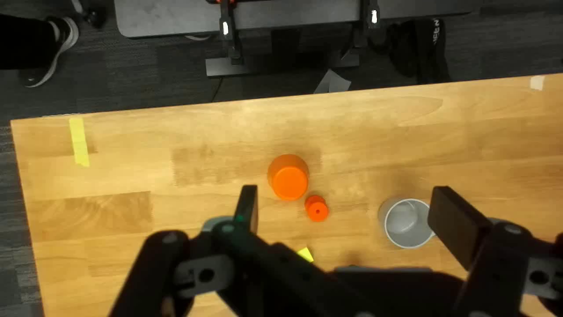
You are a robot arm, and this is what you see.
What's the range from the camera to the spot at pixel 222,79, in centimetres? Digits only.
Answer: 134
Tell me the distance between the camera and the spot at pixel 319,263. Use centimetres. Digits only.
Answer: 61
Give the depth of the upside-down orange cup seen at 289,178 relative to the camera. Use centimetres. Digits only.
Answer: 51
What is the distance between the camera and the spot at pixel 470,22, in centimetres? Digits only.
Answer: 132
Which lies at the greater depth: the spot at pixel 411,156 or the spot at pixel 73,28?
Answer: spot at pixel 73,28
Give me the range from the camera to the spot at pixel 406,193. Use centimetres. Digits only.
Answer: 60
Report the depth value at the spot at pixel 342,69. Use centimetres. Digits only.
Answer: 134
